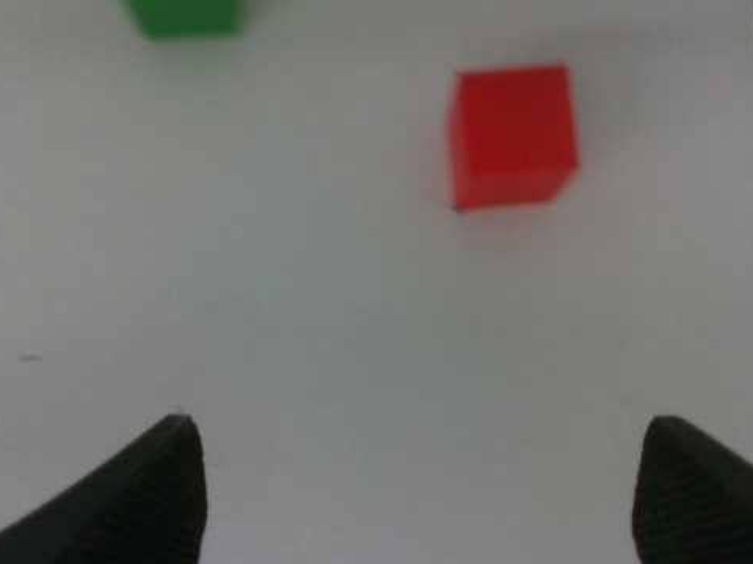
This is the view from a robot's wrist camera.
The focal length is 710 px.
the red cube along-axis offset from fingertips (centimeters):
21
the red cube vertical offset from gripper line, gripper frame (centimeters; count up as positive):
+2
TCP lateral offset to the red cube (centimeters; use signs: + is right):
+5
